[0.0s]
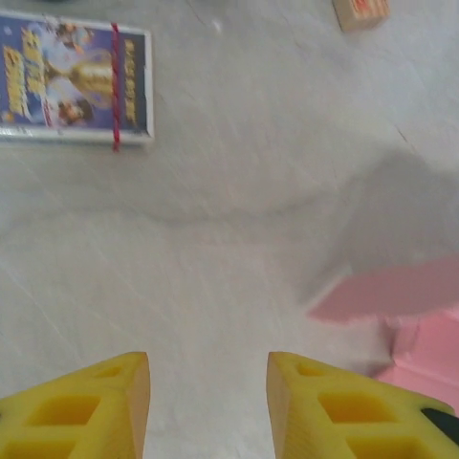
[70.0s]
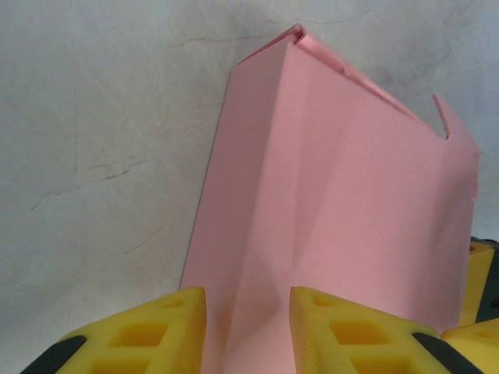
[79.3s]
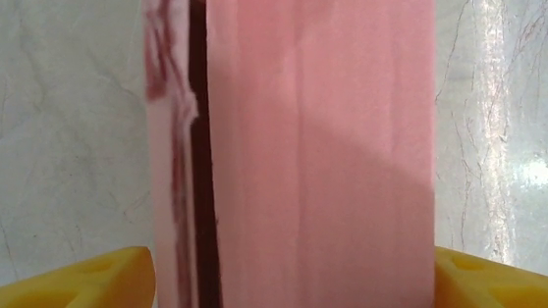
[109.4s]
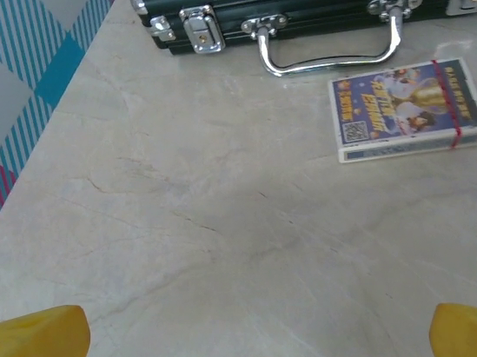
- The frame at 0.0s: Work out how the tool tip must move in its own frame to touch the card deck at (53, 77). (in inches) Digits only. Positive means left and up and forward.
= +2.8, +2.4, +4.7
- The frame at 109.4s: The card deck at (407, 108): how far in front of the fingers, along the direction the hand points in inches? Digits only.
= 5.9
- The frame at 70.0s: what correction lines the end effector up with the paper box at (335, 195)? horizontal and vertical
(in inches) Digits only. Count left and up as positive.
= -1.3, +0.9
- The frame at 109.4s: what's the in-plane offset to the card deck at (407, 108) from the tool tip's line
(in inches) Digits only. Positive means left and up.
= -3.8, +1.1
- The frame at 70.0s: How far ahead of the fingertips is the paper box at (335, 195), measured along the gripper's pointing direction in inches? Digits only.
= 1.2
